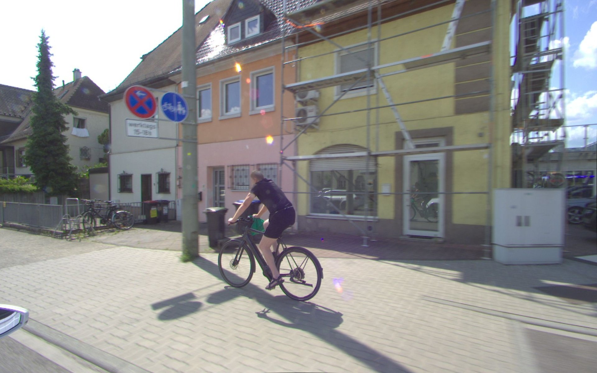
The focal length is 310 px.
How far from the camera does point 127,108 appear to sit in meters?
5.53

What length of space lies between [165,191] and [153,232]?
14.4ft

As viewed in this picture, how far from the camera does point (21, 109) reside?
29.0 meters

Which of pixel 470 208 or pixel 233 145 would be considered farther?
pixel 233 145

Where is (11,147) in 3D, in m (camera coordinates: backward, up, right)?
(-24.65, 3.47, -23.23)

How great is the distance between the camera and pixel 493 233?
7.25 metres

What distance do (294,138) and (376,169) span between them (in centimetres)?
297

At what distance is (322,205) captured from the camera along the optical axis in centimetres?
1178

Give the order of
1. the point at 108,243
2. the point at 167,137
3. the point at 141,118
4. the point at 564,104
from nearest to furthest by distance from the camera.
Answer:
the point at 141,118 < the point at 564,104 < the point at 108,243 < the point at 167,137

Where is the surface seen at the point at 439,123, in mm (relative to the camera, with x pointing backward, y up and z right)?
(-7884, 1697, 3631)

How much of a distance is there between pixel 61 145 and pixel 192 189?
50.8ft

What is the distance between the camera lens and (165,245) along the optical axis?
7948mm

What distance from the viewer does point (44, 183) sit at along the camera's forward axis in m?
16.8

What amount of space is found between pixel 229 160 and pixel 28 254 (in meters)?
6.51

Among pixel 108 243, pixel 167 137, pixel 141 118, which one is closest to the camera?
pixel 141 118

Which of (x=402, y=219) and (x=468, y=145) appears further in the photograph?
(x=402, y=219)

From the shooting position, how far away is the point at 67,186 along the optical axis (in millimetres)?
17690

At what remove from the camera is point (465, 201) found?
298 inches

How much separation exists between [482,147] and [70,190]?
20890 mm

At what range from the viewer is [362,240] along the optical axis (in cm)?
833

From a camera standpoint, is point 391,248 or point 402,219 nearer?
point 391,248

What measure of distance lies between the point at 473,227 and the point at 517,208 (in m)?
1.77

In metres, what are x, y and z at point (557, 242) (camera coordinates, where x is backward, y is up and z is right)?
(-5.84, -0.93, 4.95)
